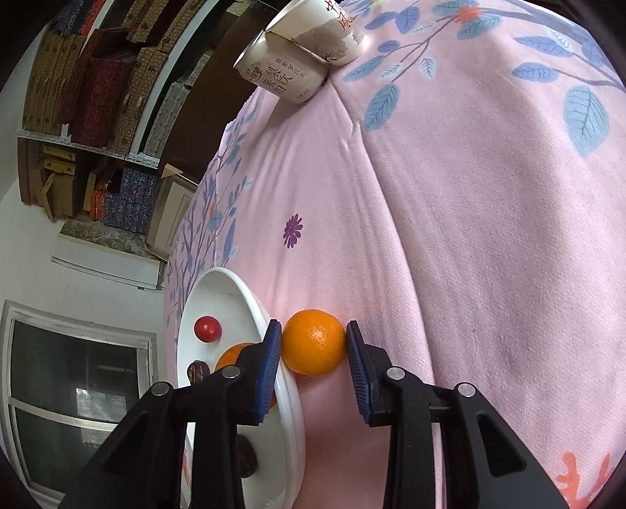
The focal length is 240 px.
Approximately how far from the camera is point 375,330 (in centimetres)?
11.5

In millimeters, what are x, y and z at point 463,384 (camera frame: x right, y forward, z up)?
(53, 66, -42)

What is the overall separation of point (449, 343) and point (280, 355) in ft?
0.273

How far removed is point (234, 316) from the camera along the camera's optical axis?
217 millimetres

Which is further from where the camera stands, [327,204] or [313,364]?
[327,204]

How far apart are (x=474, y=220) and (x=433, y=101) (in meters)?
0.075

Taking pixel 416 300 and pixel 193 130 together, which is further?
pixel 193 130

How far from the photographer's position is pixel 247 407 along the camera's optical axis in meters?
0.065

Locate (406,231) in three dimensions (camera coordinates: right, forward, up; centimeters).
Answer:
(4.5, 11.1, 1.7)

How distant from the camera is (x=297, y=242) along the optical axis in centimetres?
17.8

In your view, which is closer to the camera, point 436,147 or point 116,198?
point 436,147

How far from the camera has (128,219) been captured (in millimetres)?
1202

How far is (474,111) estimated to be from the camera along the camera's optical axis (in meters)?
0.080

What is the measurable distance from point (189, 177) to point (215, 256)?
945mm

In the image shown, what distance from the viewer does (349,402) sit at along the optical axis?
0.117 meters

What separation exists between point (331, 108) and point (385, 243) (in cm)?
14.3

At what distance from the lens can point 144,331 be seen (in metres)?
1.138

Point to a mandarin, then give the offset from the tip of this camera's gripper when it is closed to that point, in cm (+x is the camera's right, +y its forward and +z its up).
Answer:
[313, 342], offset (-0.2, -1.7, 0.1)
